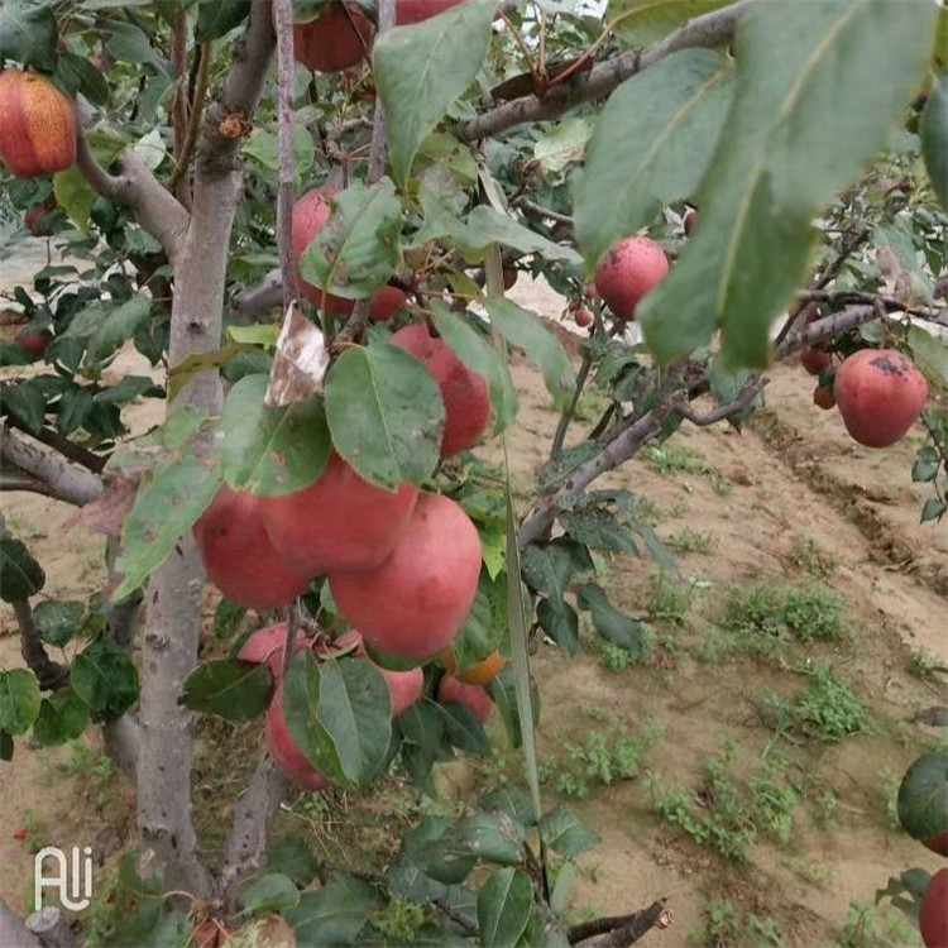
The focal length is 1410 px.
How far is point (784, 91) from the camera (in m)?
0.50
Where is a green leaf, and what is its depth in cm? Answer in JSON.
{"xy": [650, 145], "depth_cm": 60.2}
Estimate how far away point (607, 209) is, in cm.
60.3
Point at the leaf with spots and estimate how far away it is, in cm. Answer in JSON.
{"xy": [384, 415], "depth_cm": 69.7}
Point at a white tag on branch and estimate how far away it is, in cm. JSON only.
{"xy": [297, 362], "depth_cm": 68.3}
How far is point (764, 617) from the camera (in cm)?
288.5
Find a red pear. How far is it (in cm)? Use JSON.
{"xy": [416, 584], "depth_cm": 77.0}
